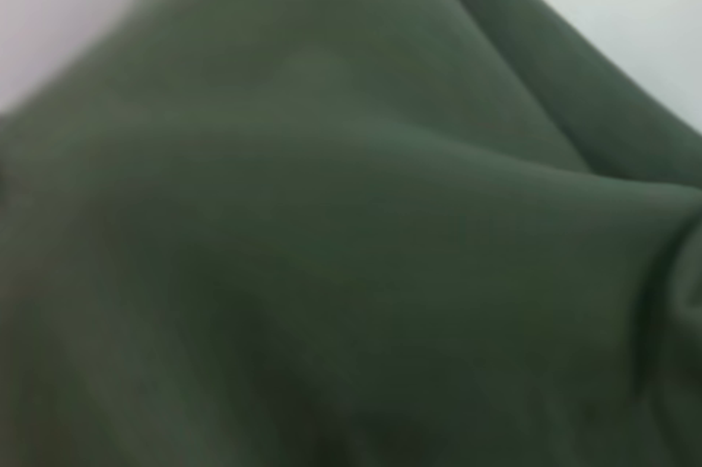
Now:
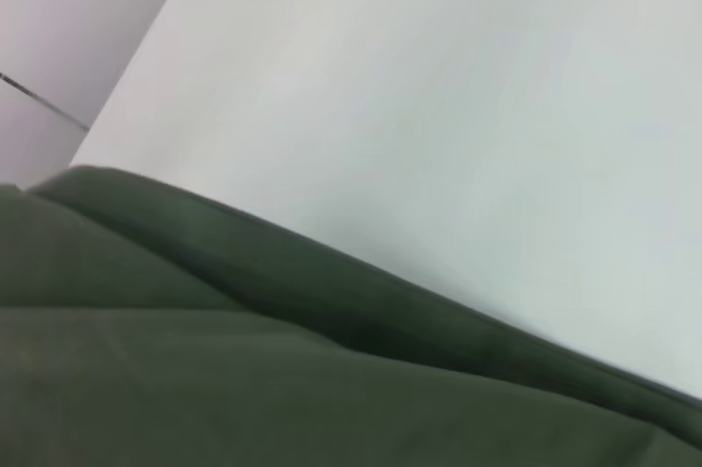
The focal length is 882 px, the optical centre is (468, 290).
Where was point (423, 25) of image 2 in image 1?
out of view
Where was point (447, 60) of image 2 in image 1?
out of view
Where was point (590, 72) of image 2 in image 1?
out of view
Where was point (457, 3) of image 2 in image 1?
out of view
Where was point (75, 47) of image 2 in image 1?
out of view
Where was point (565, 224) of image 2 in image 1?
out of view
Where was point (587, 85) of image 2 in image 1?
out of view
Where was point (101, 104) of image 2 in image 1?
out of view
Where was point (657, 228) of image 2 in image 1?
out of view
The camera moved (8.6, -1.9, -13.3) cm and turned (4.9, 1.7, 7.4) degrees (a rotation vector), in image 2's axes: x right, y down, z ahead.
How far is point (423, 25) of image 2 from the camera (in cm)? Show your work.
Match in image 1: out of view, so can't triangulate
Estimated depth ≈ 50.4 cm
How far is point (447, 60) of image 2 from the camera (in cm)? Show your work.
Match in image 1: out of view, so can't triangulate
Estimated depth ≈ 47.6 cm
